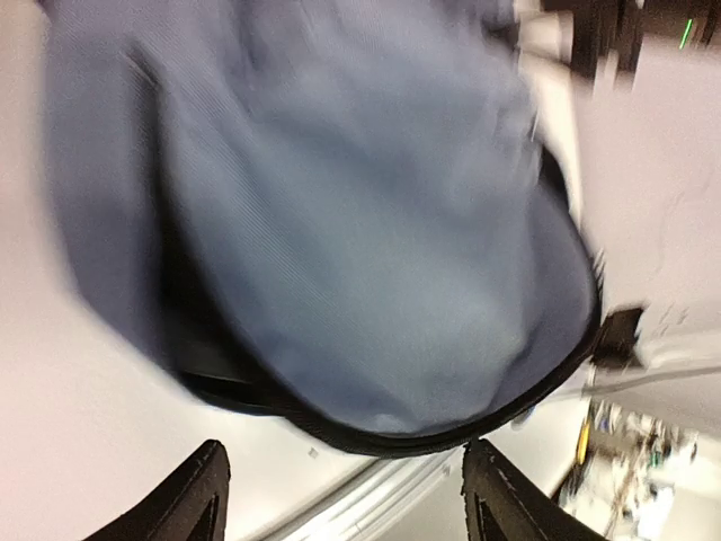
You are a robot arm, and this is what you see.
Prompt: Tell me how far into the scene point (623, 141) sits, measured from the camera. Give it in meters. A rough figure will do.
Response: 0.50 m

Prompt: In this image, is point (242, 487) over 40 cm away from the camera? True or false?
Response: false

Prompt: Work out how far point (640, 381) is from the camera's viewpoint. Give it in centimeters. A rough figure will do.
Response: 40 cm

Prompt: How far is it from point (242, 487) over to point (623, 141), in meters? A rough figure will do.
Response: 0.69 m

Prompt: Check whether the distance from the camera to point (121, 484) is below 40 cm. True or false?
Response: true

